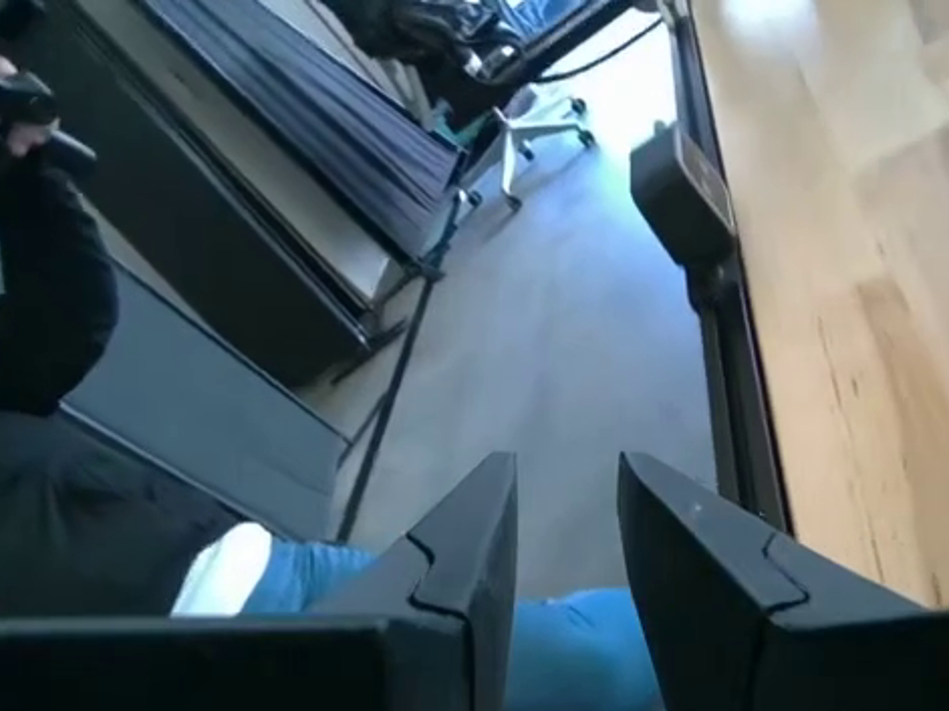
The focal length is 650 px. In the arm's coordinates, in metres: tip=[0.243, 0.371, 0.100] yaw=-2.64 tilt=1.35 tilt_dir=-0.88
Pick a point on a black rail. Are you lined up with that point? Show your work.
Black rail: at (724, 303)
Going straight down, the gripper lands at: (835, 700)
Gap right in the picture ≈ 0.017 m (as if seen from straight overhead; perspective puts the point's pixel left of the landing spot)
Gap up in the picture ≈ 0.160 m
Picture right, in the arm's axes = (cos(yaw), sin(yaw)) = (cos(-2.64), sin(-2.64)) = (-0.877, -0.481)
Picture up, in the arm's axes = (-sin(yaw), cos(yaw)) = (0.481, -0.877)
Move = gap right × picture right + gap up × picture up = 0.017 × (-0.877, -0.481) + 0.160 × (0.481, -0.877) = (0.062, -0.148) m
New position = tip + move = (0.243, 0.371) + (0.062, -0.148) = (0.305, 0.223) m
Distance to move = √(0.062² + (-0.148)²) = 0.160 m
Lined up (within 0.02 m)? 0.160 ≥ 0.02, so no
